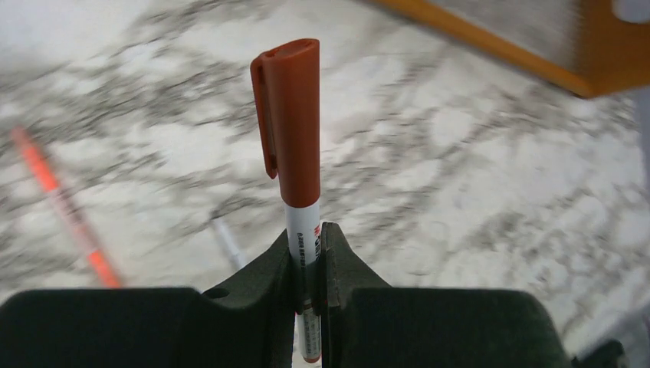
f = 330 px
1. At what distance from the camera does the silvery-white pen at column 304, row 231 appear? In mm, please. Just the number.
97
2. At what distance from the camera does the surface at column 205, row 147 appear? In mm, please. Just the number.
261
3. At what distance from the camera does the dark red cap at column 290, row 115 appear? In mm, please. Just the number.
74
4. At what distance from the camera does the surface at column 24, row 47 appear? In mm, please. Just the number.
218
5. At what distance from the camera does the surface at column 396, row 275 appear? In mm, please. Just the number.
330
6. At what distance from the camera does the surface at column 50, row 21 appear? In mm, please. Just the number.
223
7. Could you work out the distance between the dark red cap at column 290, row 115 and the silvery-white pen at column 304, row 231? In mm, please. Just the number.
37
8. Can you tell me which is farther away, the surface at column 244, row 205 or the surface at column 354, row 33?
surface at column 354, row 33
